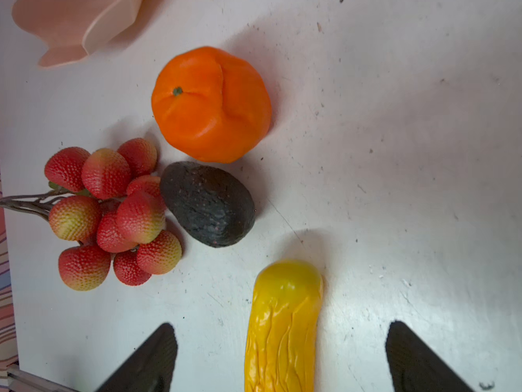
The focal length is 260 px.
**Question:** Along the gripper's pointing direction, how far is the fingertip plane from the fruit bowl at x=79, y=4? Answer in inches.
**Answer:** 12.3

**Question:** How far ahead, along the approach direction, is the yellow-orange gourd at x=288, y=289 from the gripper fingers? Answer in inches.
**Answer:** 2.4

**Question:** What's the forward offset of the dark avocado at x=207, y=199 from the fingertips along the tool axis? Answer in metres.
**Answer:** 0.097

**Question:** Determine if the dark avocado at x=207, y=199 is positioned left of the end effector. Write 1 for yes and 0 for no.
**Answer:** 1

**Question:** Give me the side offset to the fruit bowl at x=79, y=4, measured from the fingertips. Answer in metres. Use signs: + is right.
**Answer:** -0.234

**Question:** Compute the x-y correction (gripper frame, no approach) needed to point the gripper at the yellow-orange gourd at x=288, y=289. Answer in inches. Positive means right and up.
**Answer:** (0.3, -1.7)

